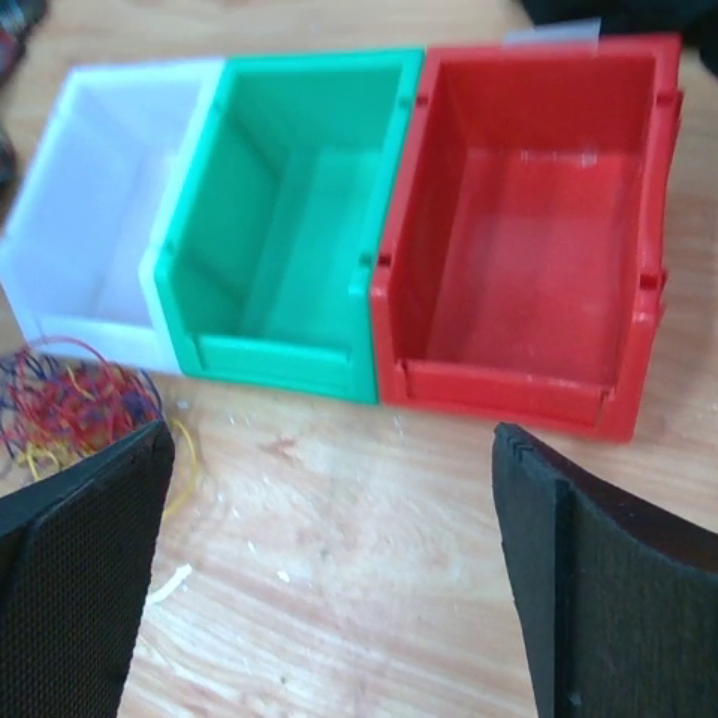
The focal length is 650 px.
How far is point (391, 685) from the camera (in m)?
0.311
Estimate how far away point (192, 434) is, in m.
0.392
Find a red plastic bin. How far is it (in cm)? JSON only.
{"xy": [516, 287], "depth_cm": 35.4}
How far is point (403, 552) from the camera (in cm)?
33.0
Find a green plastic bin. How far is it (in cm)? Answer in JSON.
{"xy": [265, 261], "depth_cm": 41.2}
